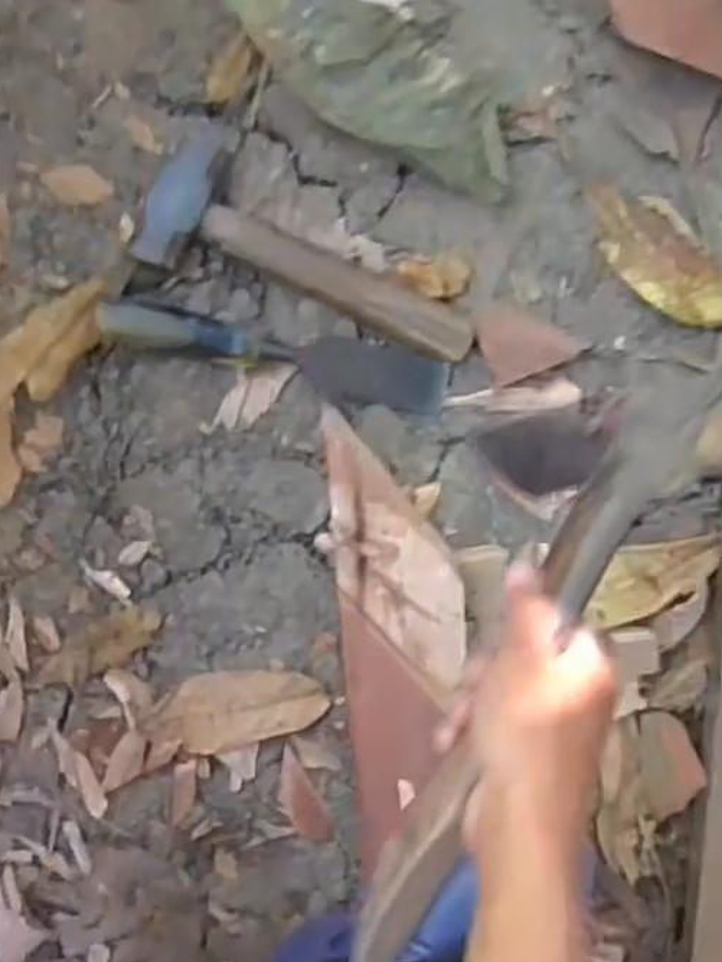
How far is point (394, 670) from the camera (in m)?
0.660
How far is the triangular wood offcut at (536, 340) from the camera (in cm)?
68.8
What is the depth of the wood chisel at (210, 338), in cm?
66.4
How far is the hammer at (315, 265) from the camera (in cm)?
66.3
